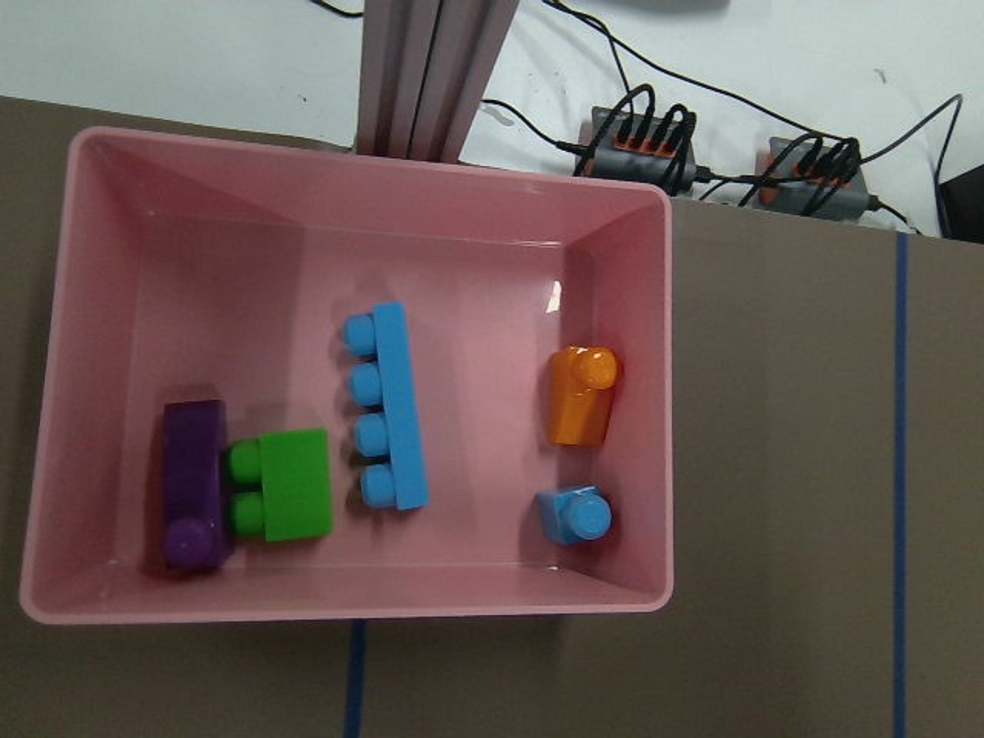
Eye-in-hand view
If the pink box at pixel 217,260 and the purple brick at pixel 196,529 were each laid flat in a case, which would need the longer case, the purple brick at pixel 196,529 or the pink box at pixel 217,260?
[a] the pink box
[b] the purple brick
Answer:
[a] the pink box
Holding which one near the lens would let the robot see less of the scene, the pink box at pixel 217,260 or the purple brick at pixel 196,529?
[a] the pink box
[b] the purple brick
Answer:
[a] the pink box
